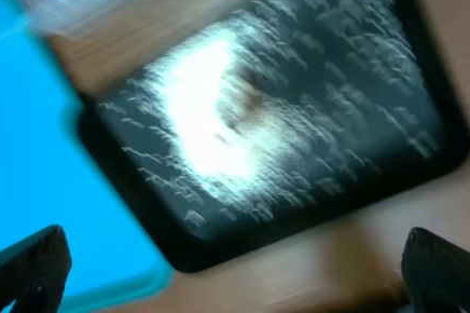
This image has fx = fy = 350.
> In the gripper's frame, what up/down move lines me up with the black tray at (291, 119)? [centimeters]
down by 5 centimeters
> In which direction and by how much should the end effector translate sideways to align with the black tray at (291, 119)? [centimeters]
right by 5 centimeters
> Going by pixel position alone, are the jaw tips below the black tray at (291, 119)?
yes
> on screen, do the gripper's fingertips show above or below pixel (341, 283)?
above
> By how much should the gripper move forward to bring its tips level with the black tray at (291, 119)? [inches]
~8 inches
